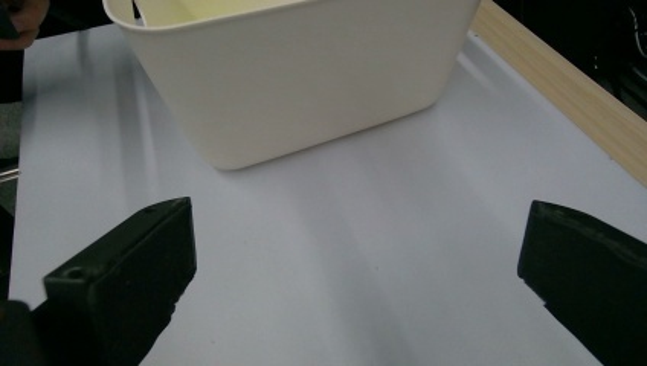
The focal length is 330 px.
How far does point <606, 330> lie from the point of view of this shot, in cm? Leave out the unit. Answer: 6.7
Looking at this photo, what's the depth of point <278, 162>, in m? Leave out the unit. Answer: 0.305
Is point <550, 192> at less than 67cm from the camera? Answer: Yes.
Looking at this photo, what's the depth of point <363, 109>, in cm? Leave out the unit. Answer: 28.4
